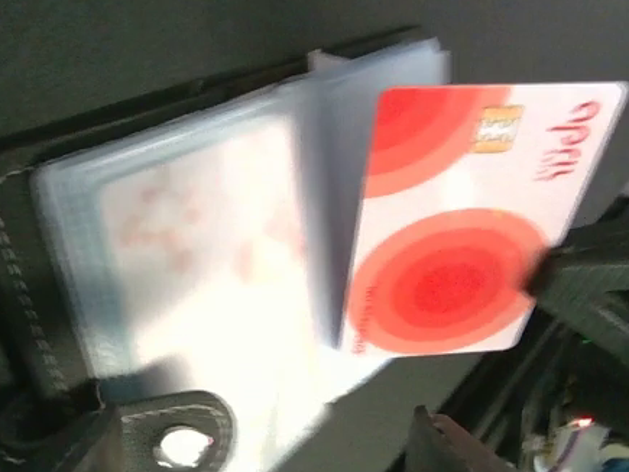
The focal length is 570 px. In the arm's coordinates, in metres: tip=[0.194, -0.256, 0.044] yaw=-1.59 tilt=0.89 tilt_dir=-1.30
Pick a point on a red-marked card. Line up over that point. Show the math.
Red-marked card: pixel (479, 168)
Going straight down, the gripper lands at: (170, 396)
Gap right in the picture ≈ 0.061 m
Gap up in the picture ≈ 0.042 m
Picture right, in the arm's axes = (cos(yaw), sin(yaw)) = (cos(-1.59), sin(-1.59)) = (-0.019, -1.000)
Picture up, in the arm's axes = (-sin(yaw), cos(yaw)) = (1.000, -0.019)
Move = gap right · picture right + gap up · picture up = 0.061 · (-0.019, -1.000) + 0.042 · (1.000, -0.019) = (0.041, -0.062) m
Goal = tip + move = (0.194, -0.256) + (0.041, -0.062) = (0.235, -0.318) m
Distance to move = √(0.041² + (-0.062)²) = 0.074 m
Already lined up (within 0.02 m)? 0.074 ≥ 0.02, so no
